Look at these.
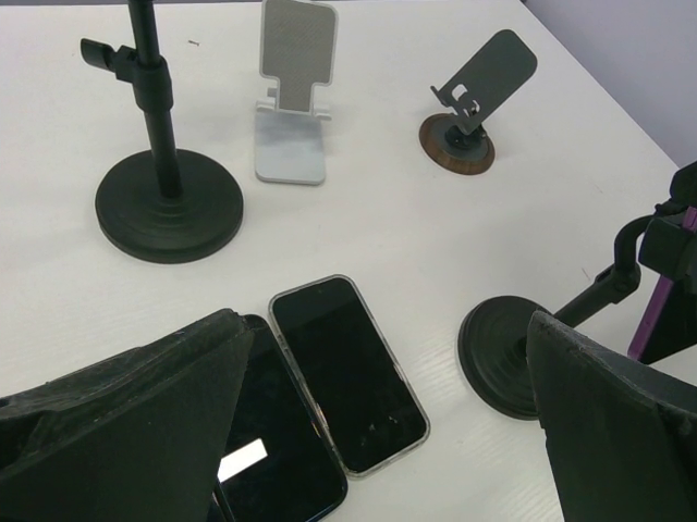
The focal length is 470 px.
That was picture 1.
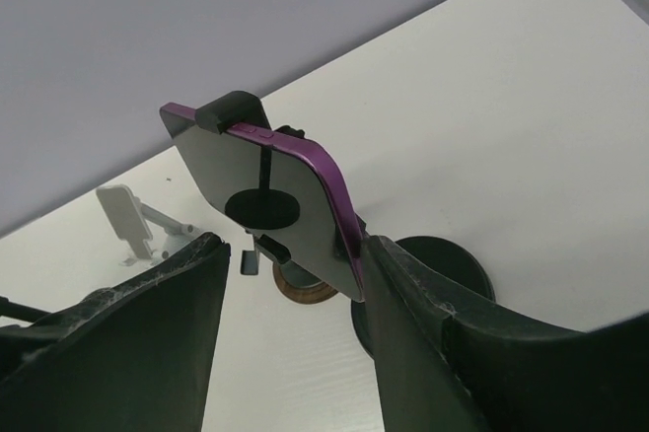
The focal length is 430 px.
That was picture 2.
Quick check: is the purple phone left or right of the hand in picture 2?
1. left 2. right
1
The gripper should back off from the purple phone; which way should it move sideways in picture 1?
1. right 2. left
2
